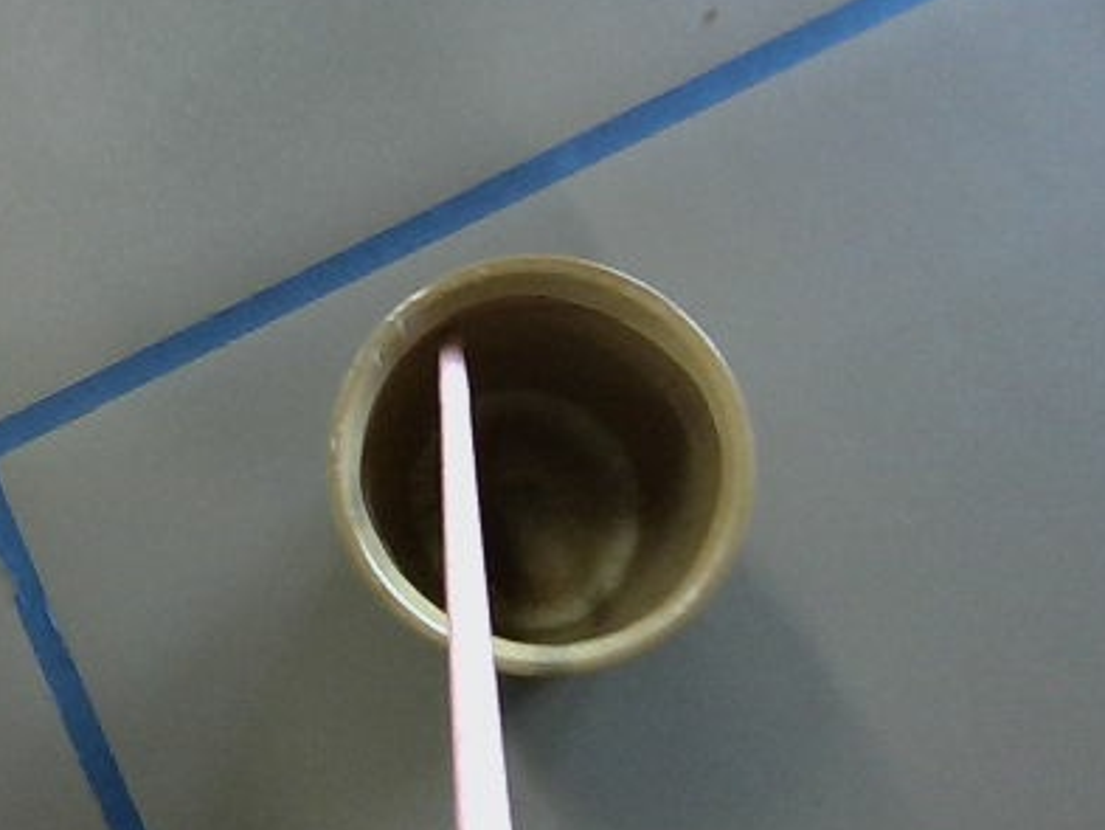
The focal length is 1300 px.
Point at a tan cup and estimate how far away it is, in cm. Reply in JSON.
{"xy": [600, 499], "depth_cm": 36.0}
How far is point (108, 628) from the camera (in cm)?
38.4
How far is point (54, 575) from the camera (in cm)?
38.8
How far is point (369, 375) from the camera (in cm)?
29.2
